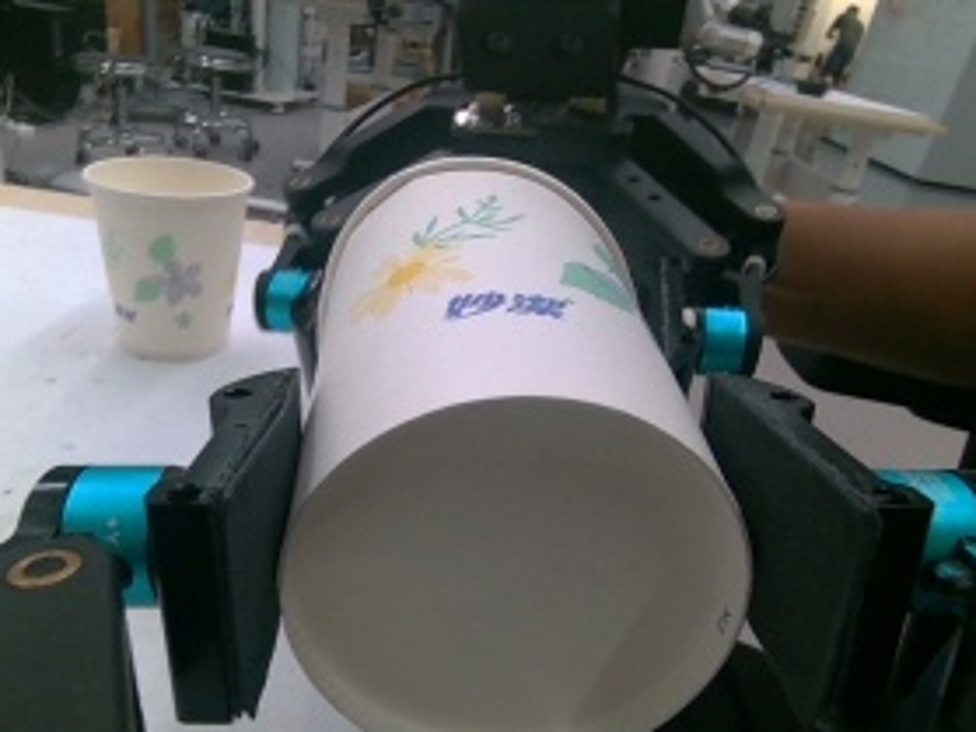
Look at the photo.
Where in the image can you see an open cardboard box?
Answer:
I don't see the open cardboard box anywhere in the frame.
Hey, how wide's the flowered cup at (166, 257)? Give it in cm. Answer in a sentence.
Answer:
That'd be about 6 centimetres.
